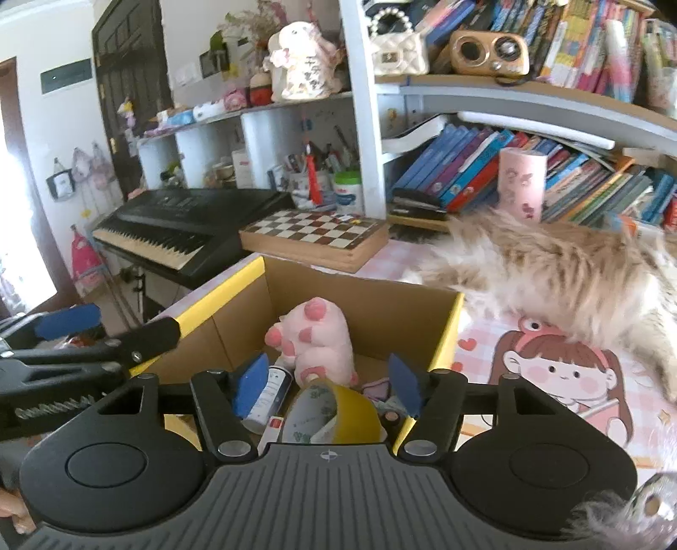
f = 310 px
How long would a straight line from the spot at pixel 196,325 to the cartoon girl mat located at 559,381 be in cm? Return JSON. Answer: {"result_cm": 40.4}
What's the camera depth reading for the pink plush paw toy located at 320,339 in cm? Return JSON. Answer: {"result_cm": 29.5}
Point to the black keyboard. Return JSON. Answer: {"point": [186, 229]}
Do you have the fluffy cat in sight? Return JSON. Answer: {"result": true}
